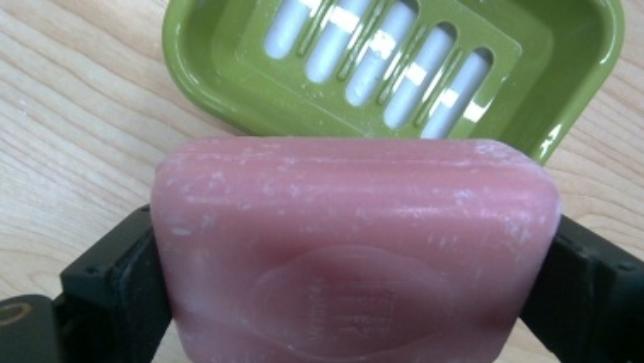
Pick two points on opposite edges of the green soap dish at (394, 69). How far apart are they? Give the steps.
True size ≈ 13.2 cm
Edge pixels: (176, 81), (602, 81)
Size in pixels = 602 - 176 = 426 px
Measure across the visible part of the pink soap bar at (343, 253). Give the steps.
True size ≈ 6.9 cm
Edge pixels: (161, 253), (546, 253)
Size in pixels = 546 - 161 = 385 px
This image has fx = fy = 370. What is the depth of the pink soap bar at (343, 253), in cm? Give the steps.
Depth = focal length * true size / size in pixels = 370 * 6.9 / 385 = 6.6 cm
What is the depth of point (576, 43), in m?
0.122
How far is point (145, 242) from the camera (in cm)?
6.8
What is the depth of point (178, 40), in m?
0.106
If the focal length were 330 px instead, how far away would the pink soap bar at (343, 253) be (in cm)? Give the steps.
Depth = focal length * true size / size in pixels = 330 * 6.9 / 385 = 5.9 cm
